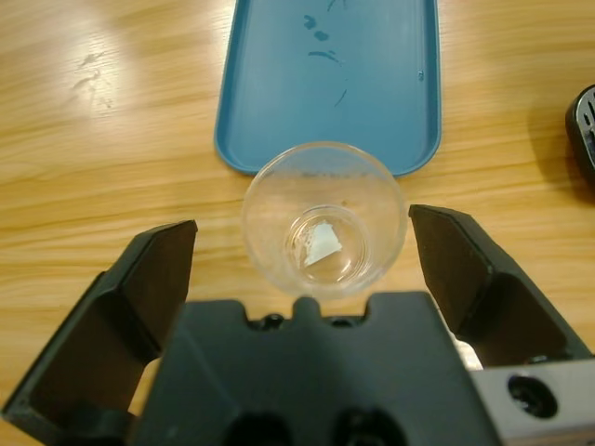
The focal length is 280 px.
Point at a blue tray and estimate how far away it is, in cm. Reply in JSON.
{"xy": [321, 70], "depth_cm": 23.0}
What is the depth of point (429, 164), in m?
0.203
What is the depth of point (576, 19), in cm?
21.4
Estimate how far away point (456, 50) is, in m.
0.221
